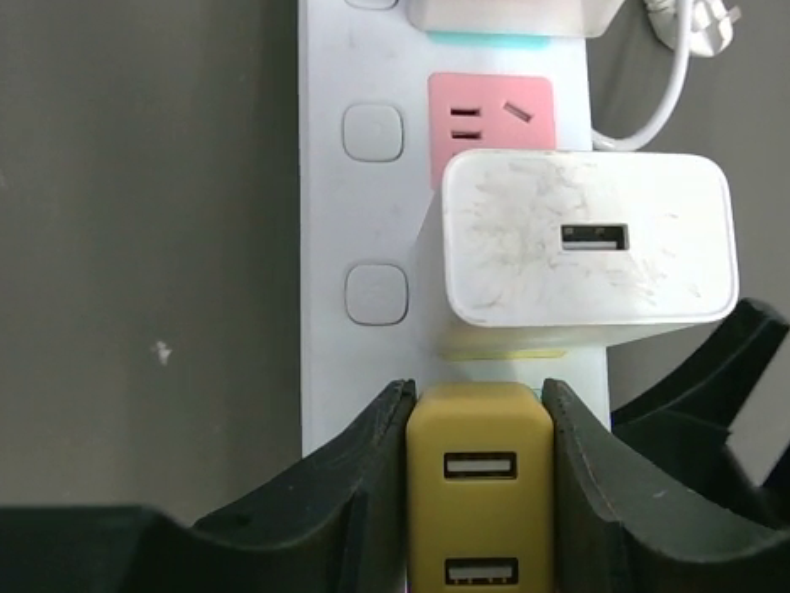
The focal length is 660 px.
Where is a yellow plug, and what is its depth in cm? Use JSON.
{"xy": [478, 438], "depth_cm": 11.0}
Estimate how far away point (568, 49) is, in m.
0.171
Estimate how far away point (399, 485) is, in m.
0.117
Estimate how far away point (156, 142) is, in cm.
18.4
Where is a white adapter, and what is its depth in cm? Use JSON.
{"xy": [551, 250], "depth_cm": 11.4}
